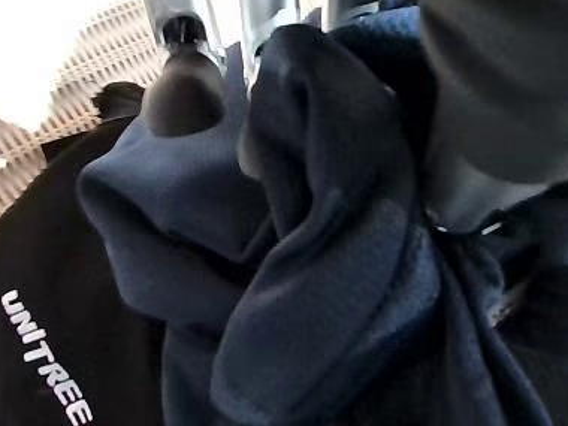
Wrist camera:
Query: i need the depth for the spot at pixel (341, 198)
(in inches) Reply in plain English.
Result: Close to 3.2 in.
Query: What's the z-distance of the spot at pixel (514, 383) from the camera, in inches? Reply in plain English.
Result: The spot at pixel (514, 383) sits about 3.4 in away.
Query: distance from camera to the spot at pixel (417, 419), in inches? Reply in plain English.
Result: Close to 3.4 in.
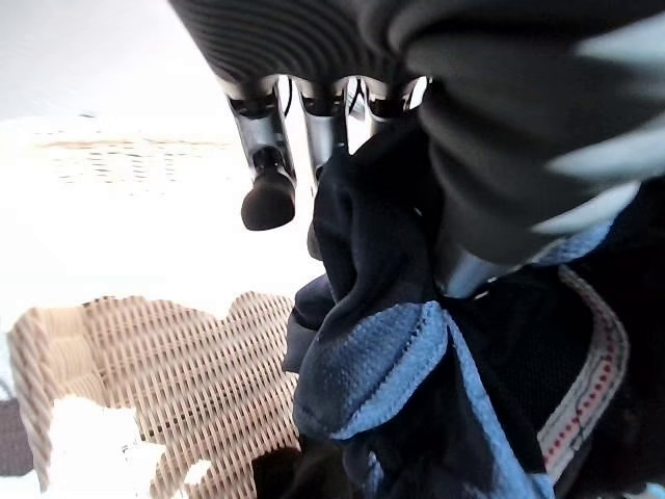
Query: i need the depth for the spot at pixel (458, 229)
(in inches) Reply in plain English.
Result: Close to 2.9 in.
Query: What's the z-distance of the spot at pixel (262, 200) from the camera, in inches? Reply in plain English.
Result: The spot at pixel (262, 200) sits about 4.6 in away.
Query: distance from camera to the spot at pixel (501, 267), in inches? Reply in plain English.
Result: Close to 3.1 in.
